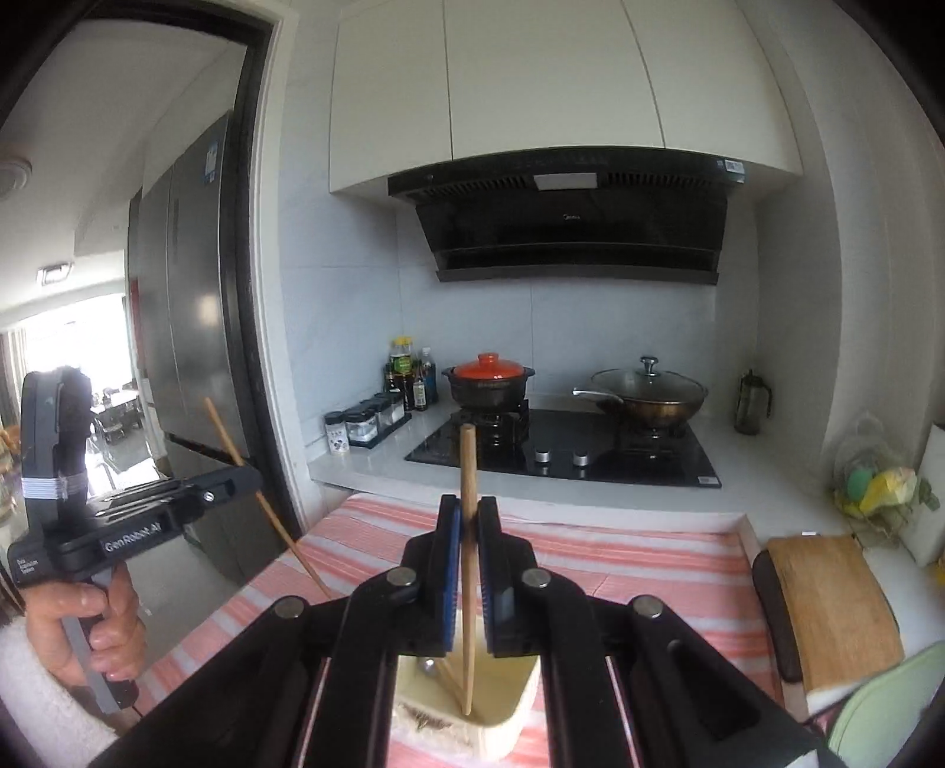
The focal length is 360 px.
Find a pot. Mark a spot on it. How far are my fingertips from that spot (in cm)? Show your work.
Where the fingertips would meet: at (469, 507), depth ≈ 12.9 cm
Pot: at (490, 385), depth ≈ 91.2 cm
Forward = object depth − fingertip depth = 91.2 − 12.9 = 78.3 cm
Right of the fingertips ≈ 5.9 cm
Down from the fingertips ≈ -9.3 cm
Distance = √(forward² + right² + down²) = √(78.3² + 5.9² + (-9.3)²) = 79.1 cm
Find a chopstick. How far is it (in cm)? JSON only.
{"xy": [467, 433], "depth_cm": 14.1}
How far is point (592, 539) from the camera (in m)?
0.62
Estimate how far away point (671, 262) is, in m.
0.86
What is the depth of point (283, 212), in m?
0.71
